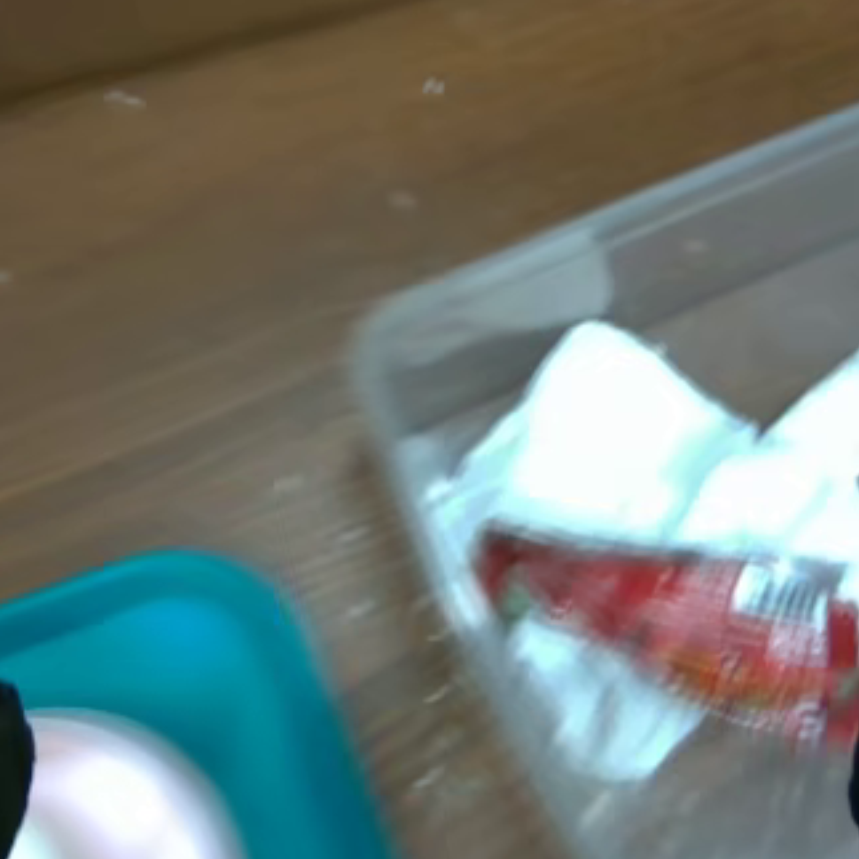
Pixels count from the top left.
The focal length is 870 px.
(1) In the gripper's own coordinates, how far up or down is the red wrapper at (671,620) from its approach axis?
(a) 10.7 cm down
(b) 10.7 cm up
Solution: a
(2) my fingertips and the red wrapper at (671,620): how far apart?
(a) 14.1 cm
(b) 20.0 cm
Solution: b
